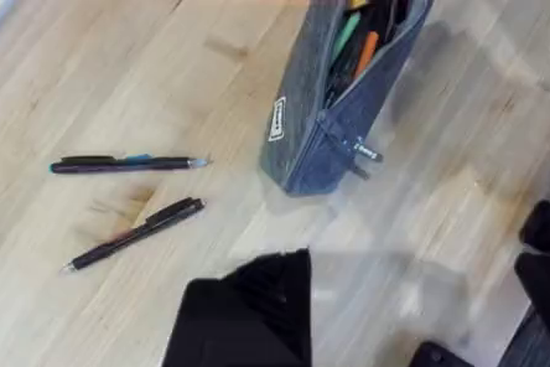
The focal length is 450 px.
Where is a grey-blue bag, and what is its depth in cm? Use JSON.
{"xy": [314, 144], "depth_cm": 35.6}
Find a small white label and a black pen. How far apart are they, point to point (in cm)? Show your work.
Small white label: at (279, 113), depth: about 39.6 cm
Black pen: at (182, 210), depth: about 41.8 cm
Gap across the image: about 12.4 cm
Depth gap = 41.8 - 39.6 = 2.2 cm
Distance = sqrt(gap across the image^2 + depth gap^2) = sqrt(12.4^2 + 2.2^2) = 12.6 cm
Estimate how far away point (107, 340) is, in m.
0.409
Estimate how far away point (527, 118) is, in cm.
45.1
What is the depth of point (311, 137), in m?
0.351
